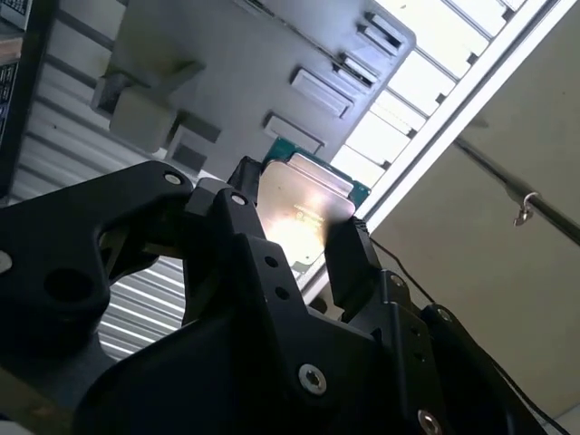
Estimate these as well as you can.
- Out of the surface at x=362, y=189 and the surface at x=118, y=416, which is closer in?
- I'd say the surface at x=118, y=416.
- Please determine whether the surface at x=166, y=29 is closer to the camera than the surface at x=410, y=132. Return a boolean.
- True
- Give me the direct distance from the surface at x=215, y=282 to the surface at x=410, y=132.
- About 31.1 cm apart.
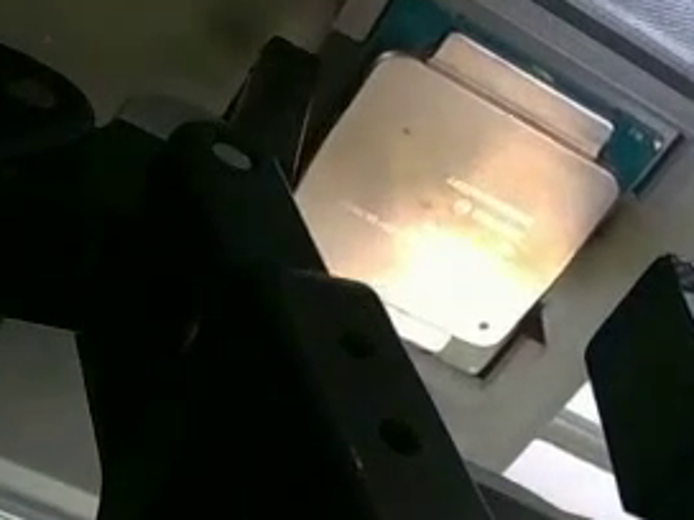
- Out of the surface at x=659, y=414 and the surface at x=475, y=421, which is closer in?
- I'd say the surface at x=659, y=414.
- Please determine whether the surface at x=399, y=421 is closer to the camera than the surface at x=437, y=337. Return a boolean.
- True
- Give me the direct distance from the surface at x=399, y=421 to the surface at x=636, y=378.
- About 7.1 cm apart.
